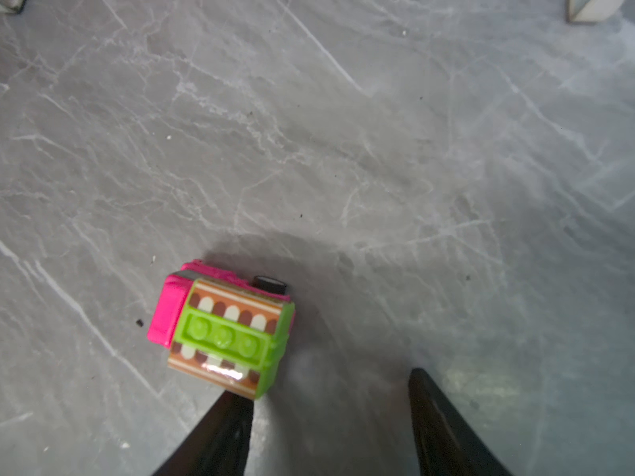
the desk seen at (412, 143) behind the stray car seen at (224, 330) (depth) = 30 millimeters
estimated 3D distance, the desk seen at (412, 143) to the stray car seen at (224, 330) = 94 millimeters
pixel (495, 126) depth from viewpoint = 103 millimeters
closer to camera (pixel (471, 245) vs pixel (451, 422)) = pixel (451, 422)
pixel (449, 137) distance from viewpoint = 105 millimeters
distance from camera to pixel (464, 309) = 97 millimeters
